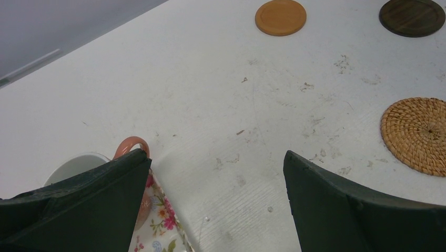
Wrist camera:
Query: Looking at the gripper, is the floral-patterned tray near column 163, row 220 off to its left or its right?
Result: Left
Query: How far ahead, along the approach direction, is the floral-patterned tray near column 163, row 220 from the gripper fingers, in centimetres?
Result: Around 0.8 centimetres
